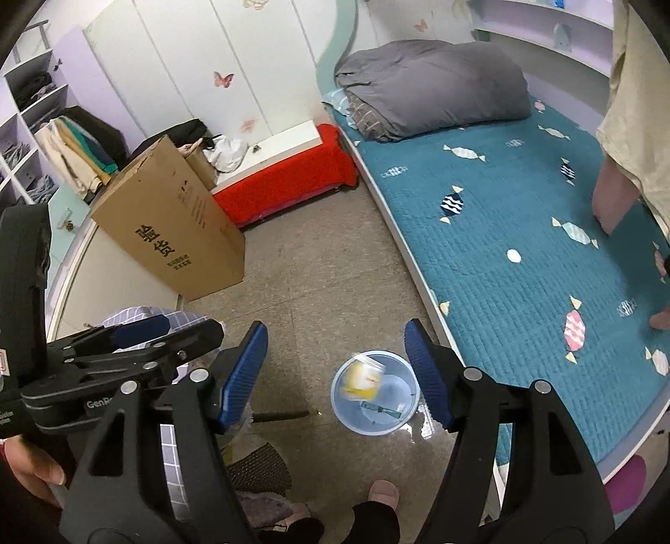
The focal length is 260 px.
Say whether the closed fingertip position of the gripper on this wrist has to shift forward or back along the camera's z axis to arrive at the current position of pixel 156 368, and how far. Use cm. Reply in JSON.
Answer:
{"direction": "back", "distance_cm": 5.1}

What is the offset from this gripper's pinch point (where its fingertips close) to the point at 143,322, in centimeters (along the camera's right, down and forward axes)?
(-16.0, 1.6, 3.4)

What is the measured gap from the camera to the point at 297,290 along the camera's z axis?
122.2 centimetres

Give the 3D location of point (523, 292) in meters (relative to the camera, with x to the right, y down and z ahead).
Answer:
(0.436, 0.081, 0.487)

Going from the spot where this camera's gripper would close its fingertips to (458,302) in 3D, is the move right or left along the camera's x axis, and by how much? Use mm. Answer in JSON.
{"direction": "right", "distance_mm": 273}

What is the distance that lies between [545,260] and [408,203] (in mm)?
443

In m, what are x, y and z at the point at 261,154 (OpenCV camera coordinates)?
(-0.430, -0.587, 1.343)

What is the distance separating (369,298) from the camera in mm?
1087

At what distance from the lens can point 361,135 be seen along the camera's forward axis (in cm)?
106.6

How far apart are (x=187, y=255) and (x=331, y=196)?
895 mm

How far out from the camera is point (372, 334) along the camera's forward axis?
3.248ft

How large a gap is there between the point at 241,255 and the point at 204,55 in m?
1.221

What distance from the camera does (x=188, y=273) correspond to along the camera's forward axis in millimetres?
1220

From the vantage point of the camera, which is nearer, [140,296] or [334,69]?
[140,296]

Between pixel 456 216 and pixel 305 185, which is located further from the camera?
pixel 305 185

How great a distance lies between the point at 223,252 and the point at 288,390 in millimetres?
748

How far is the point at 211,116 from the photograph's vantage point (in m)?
1.264

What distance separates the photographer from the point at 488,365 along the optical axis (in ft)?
1.409

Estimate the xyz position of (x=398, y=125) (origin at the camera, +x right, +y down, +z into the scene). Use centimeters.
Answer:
(23.8, -51.3, 88.7)

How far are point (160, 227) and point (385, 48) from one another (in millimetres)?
1461

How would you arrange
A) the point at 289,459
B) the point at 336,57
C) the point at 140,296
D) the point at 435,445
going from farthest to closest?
1. the point at 336,57
2. the point at 140,296
3. the point at 289,459
4. the point at 435,445

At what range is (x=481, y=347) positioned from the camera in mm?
459

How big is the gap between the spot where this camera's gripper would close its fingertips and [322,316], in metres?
0.998

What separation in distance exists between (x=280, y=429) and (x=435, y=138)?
4.362 ft

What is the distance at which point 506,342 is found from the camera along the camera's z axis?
442 millimetres

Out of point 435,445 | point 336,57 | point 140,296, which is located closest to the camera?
point 435,445
